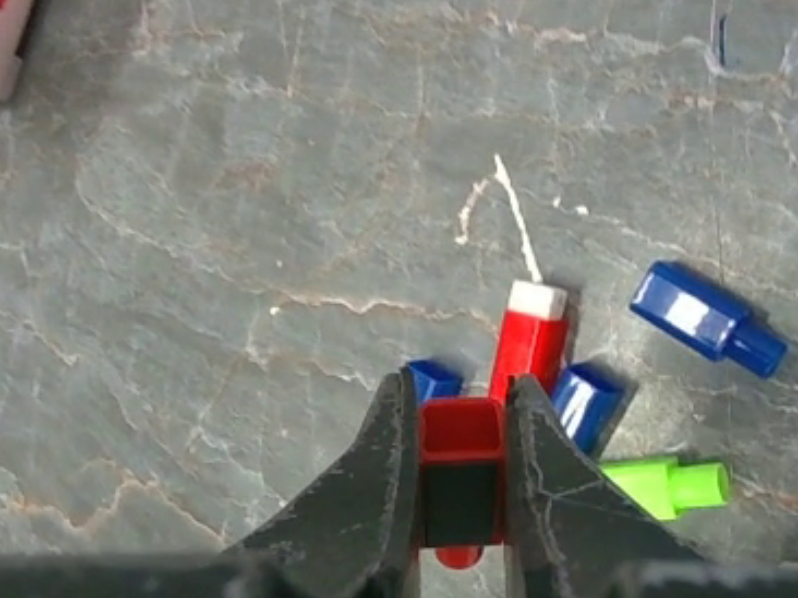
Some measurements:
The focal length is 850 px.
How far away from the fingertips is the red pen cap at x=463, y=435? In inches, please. 1.0
